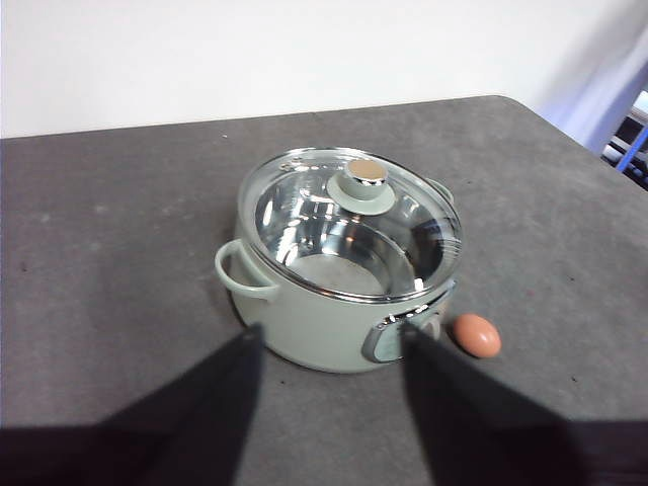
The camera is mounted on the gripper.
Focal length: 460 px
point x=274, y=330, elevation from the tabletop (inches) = 2.4
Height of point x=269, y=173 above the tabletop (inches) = 5.4
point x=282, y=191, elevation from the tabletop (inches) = 4.6
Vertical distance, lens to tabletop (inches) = 17.1
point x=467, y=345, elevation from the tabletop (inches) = 0.8
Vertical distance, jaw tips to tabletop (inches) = 12.8
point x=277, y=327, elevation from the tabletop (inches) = 2.7
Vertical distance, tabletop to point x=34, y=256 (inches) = 0.0
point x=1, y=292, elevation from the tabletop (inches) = 0.0
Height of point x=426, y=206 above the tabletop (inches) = 4.8
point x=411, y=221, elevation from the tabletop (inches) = 3.8
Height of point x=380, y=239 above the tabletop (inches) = 2.2
